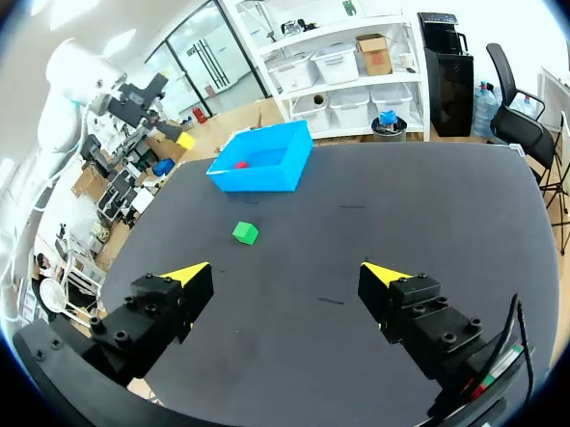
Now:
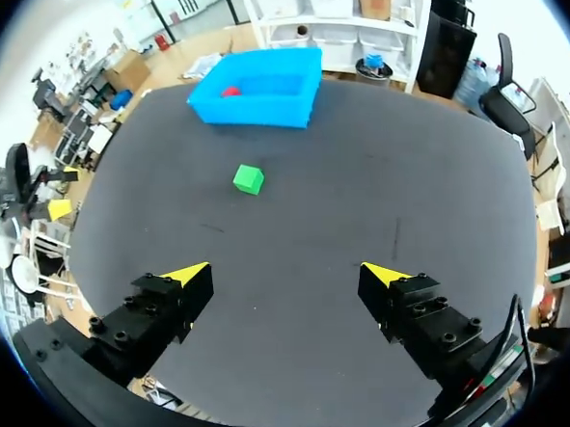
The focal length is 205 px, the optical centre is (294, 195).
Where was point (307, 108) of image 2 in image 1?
[294, 174]
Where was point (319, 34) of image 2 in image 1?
[336, 100]
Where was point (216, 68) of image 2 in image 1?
[230, 144]
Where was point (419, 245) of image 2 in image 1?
hidden
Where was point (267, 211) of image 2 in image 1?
[257, 257]
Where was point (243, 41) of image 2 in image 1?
[271, 115]
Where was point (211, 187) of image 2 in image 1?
[221, 240]
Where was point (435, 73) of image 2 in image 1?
[449, 114]
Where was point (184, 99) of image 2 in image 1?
[205, 171]
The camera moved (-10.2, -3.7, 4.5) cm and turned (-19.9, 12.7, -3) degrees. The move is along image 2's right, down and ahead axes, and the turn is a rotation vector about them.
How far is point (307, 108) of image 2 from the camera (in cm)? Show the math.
In image 1: (294, 174)
Lens distortion: too large to triangulate
Estimated depth: about 30.5 cm
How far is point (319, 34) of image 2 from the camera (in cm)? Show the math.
In image 1: (336, 100)
Lens distortion: too large to triangulate
Estimated depth: about 111.6 cm
